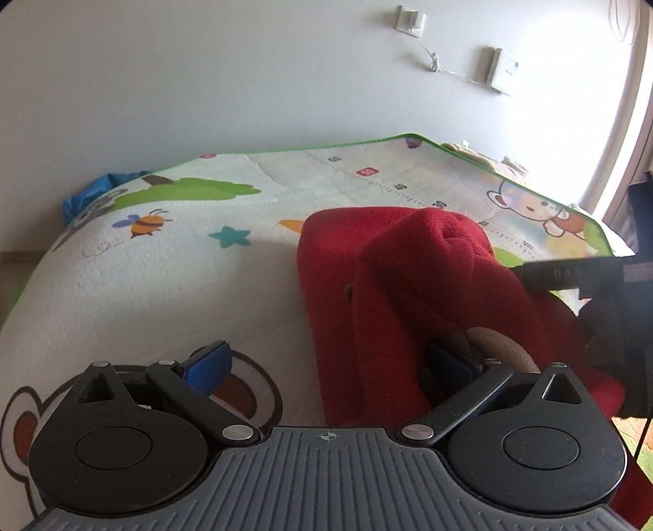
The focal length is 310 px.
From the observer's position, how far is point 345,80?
73.4cm

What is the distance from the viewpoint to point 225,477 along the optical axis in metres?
0.045

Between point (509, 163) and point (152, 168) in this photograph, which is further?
point (509, 163)

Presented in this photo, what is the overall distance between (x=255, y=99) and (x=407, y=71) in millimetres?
455

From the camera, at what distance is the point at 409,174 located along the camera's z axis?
680 mm

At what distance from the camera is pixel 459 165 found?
2.323ft

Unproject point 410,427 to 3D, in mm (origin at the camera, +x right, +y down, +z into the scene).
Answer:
(19, 37, 62)

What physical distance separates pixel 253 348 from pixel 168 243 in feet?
0.475

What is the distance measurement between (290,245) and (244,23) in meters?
0.678

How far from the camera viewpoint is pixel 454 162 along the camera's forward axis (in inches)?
28.31

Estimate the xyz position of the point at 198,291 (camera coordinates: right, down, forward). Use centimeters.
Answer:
(-10.6, 1.9, 23.4)

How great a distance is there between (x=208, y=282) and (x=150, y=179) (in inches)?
14.64

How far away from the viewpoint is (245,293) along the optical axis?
25.0cm

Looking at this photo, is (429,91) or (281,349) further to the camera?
(429,91)

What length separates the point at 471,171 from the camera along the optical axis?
69.1 centimetres

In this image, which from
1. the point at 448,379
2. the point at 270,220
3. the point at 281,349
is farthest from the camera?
the point at 270,220

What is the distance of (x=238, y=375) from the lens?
193mm

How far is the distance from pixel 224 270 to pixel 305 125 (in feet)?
2.201

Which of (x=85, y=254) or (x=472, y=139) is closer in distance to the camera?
(x=85, y=254)

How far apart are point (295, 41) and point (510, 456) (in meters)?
0.874

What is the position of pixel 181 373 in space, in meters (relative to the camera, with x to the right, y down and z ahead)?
(-0.049, 0.036, 0.090)

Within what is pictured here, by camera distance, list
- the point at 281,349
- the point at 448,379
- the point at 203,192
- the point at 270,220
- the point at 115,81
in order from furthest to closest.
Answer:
the point at 115,81 > the point at 203,192 > the point at 270,220 > the point at 281,349 > the point at 448,379

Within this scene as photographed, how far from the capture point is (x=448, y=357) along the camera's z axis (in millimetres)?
109
